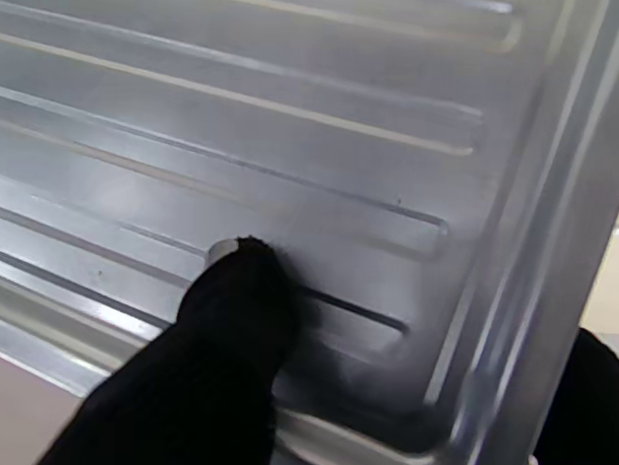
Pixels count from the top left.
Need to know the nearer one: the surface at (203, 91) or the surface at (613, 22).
The surface at (613, 22)

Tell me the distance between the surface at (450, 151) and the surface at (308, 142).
Around 2.9 centimetres

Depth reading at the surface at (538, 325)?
Around 9.1 centimetres

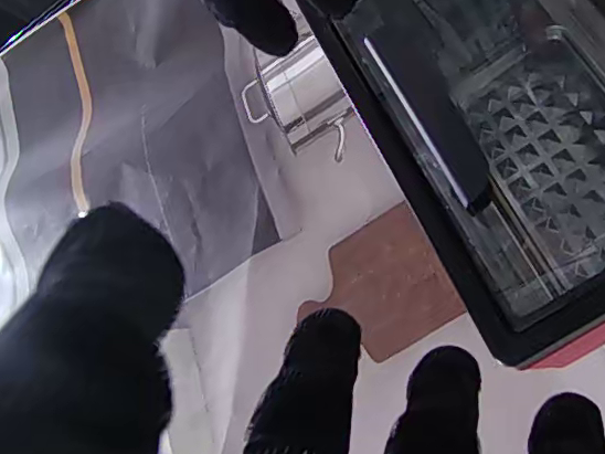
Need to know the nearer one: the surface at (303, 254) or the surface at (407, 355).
The surface at (407, 355)

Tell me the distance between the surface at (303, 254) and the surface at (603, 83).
Around 48.5 centimetres

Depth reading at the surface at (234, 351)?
Around 78.4 centimetres

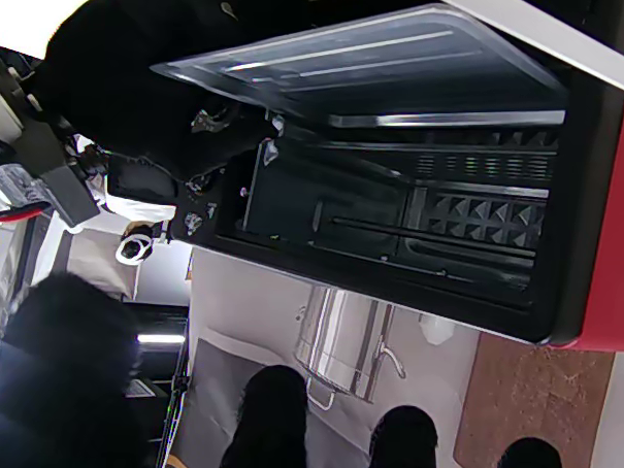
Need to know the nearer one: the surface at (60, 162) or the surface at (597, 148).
The surface at (597, 148)

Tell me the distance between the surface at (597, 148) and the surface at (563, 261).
Around 4.4 centimetres

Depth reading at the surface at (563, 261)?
Around 19.7 centimetres

